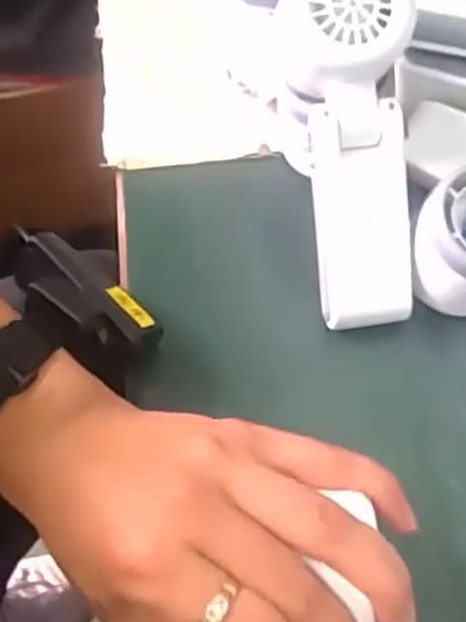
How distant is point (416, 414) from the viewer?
1.146 ft

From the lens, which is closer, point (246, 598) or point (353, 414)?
point (246, 598)

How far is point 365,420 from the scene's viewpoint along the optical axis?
0.351m

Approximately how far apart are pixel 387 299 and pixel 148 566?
0.556 ft

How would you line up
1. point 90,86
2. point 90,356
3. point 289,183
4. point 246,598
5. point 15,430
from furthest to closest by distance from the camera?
point 90,86 → point 289,183 → point 90,356 → point 15,430 → point 246,598

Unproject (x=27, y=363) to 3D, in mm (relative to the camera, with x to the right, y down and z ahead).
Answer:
(-83, 21, 306)

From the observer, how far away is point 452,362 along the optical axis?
1.185 ft

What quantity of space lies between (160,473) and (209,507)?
0.021 meters

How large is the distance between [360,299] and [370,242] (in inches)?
1.05

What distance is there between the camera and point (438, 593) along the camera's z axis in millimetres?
317

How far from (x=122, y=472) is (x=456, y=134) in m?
0.241

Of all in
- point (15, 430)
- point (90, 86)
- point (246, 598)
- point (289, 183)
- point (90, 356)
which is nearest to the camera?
point (246, 598)

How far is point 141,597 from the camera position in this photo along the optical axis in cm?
23.8

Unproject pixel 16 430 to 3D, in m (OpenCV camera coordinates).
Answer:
(-0.082, 0.045, 0.292)

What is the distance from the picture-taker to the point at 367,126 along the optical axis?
1.081 ft

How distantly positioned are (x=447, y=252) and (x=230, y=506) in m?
0.149

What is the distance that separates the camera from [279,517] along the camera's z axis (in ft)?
0.829

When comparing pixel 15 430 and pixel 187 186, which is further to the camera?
pixel 187 186

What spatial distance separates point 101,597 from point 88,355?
104 mm

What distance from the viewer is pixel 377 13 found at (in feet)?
1.025

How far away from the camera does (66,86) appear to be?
32.46 inches

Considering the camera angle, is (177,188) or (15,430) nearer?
(15,430)

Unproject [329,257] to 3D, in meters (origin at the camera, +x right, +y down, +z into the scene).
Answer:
(0.045, -0.025, 0.351)
